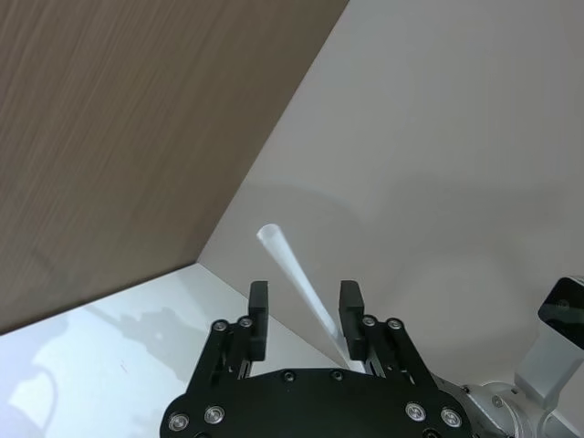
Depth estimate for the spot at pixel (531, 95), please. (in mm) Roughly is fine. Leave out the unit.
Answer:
584
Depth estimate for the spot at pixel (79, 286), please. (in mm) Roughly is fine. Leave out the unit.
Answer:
430
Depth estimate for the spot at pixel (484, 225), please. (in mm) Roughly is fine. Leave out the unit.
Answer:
623
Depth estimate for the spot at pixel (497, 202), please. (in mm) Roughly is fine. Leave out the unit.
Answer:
614
